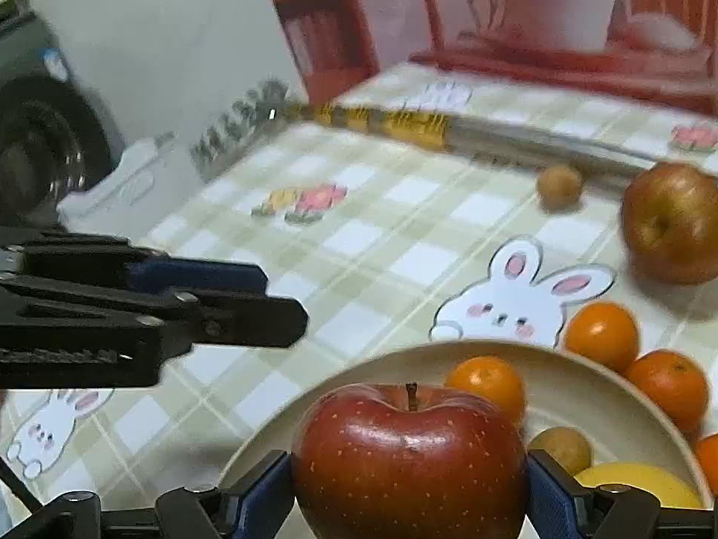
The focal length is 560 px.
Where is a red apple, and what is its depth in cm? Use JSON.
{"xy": [410, 485], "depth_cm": 10.9}
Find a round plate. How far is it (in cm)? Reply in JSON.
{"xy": [648, 406], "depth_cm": 19.7}
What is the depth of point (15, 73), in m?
1.06
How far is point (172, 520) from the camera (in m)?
0.08
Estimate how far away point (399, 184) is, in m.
0.42
